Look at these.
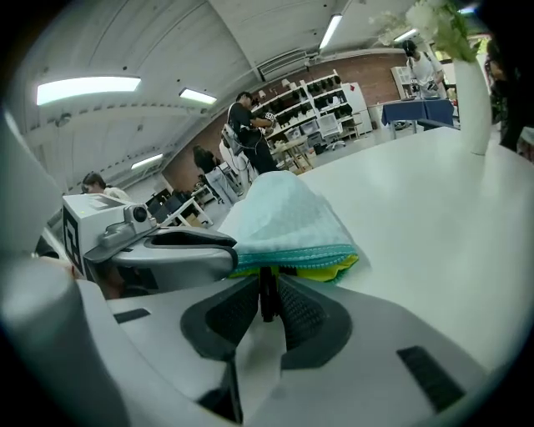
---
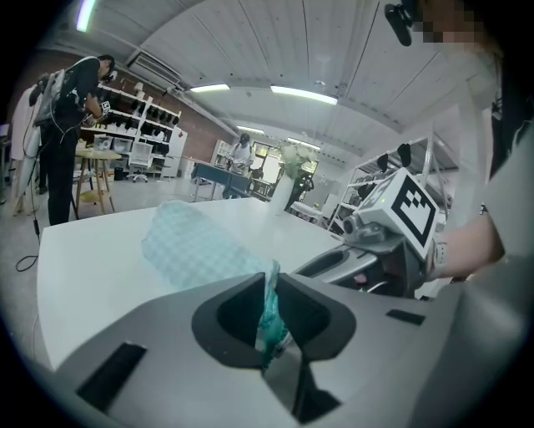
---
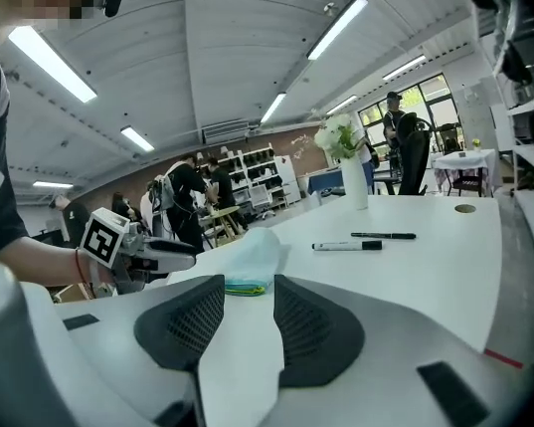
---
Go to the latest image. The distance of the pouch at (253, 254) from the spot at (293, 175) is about four hundred forty-five centimetres.
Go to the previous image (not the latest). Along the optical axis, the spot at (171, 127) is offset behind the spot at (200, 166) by fifty centimetres.
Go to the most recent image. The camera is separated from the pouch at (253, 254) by thirty-three centimetres.
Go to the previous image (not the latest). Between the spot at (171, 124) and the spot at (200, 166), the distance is two hundred fifteen centimetres.
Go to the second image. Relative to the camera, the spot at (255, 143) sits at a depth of four hundred sixty-four centimetres.
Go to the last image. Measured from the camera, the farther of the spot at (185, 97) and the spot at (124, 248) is the spot at (185, 97).
